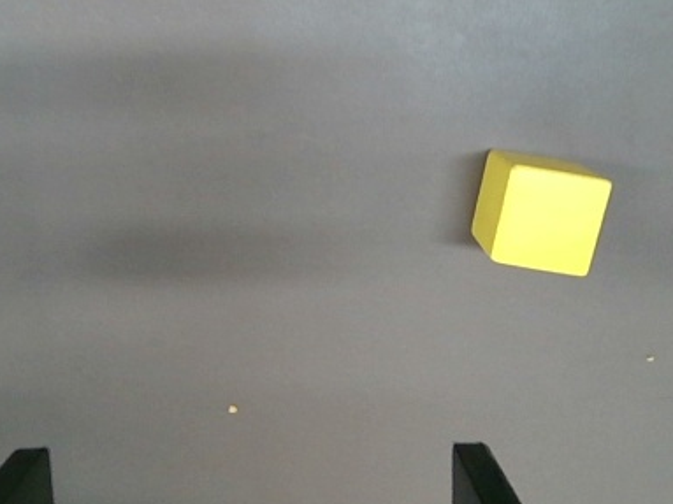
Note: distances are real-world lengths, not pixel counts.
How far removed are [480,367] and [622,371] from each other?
83mm

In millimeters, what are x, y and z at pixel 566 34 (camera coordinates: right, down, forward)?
(118, -112, 348)

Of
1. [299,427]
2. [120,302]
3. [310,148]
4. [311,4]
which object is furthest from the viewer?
[299,427]

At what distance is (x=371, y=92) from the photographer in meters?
0.356

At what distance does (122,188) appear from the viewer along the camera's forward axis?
369mm

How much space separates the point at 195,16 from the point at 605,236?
251 millimetres

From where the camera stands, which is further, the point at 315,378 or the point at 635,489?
the point at 635,489

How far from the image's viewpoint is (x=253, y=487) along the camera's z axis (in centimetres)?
43.1

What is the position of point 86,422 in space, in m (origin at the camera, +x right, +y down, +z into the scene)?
(-0.153, 0.104, 0.415)

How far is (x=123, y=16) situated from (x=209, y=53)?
0.048m

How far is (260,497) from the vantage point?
0.433m

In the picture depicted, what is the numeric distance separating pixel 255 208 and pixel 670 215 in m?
0.227

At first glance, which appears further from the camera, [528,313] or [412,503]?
[412,503]

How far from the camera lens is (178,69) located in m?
0.349

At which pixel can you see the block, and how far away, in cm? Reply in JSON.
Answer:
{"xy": [538, 211], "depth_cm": 32.9}

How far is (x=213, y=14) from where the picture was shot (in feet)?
1.119

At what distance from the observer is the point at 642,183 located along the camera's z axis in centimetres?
37.4

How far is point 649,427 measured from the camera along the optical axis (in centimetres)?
42.2
